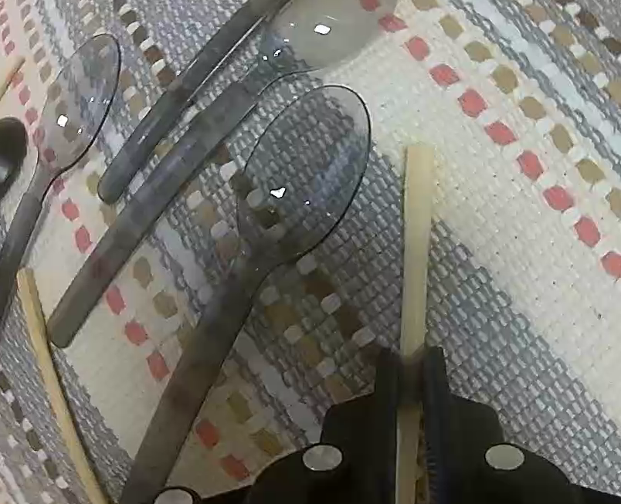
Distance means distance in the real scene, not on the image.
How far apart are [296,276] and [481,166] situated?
0.205ft

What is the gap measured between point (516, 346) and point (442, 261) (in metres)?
0.032

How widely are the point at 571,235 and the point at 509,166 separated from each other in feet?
0.090

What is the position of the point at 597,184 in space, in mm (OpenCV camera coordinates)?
(84, -21, 121)

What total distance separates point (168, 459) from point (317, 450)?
80mm

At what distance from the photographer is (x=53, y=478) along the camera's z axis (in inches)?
5.78

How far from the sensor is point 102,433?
0.144 metres

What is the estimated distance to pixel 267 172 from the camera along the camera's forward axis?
143 mm

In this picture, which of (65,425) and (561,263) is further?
(65,425)

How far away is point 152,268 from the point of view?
0.482 ft

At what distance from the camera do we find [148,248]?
0.485 feet

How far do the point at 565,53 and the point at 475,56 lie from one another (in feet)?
0.101

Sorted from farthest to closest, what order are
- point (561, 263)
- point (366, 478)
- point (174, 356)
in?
point (174, 356) → point (561, 263) → point (366, 478)

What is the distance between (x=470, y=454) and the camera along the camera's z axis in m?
0.079

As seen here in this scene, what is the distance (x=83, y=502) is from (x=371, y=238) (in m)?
0.141

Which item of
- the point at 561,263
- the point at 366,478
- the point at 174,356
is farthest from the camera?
the point at 174,356

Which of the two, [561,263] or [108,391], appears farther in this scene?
[108,391]

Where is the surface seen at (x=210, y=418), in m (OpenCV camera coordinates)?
(-0.032, 0.050, 0.137)

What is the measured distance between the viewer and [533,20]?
13.2cm

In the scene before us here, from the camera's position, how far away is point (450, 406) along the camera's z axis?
3.70 inches

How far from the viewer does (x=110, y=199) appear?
15.3 centimetres

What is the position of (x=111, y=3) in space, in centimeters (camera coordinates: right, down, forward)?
(-8.9, -10.2, 16.9)
